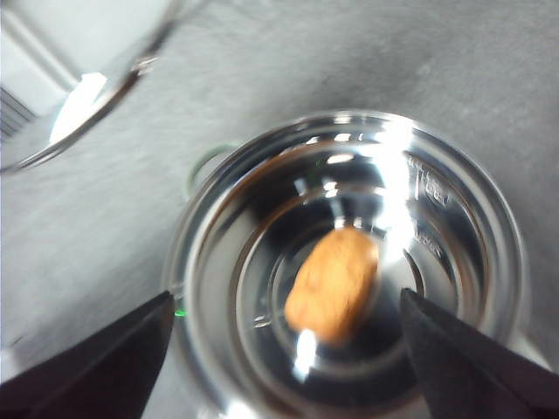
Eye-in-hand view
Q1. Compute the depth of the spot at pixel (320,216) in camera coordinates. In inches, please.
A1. Close to 14.8 inches.

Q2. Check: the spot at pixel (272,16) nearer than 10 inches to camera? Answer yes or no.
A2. No

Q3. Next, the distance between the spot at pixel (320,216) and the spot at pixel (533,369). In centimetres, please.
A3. That's roughly 29.8 centimetres.

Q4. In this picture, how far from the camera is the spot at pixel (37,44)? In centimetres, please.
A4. About 58.6 centimetres.

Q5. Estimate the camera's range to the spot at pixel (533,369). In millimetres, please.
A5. It's about 79 millimetres away.

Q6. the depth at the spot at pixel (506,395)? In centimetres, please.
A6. Estimated at 7.4 centimetres.

